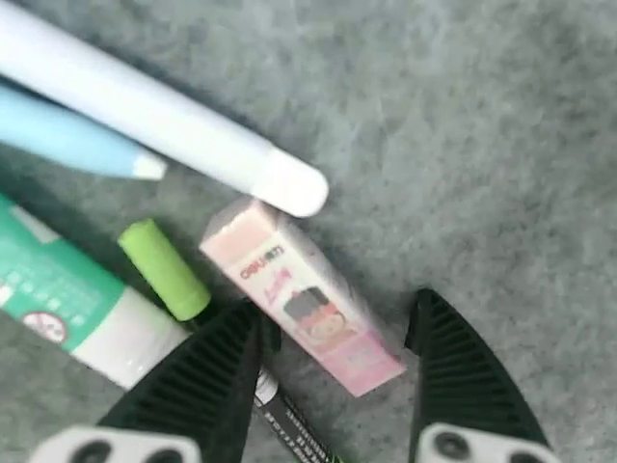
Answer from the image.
estimated 3D distance, the surface at (242,197) to the surface at (404,282) = 50 millimeters.
the surface at (404,282) distance to camera = 120 millimeters.
dist the surface at (44,308) to the surface at (497,247) = 110 millimeters.
camera-to-surface at (242,197) distance = 103 millimeters.
farther target (the surface at (497,247), the surface at (44,308)) = The surface at (497,247).
the surface at (41,313) or the surface at (446,233) in front = The surface at (41,313).
the surface at (415,104) depth value = 98 millimeters.
